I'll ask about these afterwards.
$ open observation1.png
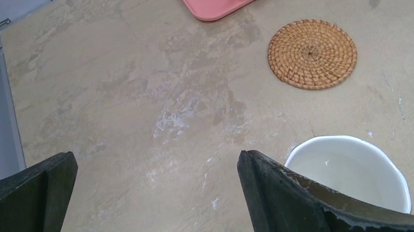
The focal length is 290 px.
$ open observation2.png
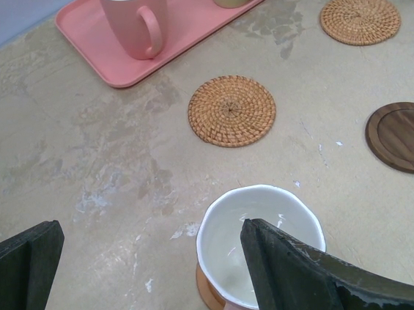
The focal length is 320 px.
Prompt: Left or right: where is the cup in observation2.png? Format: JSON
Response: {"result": "left"}

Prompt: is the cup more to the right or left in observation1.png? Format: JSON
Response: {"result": "right"}

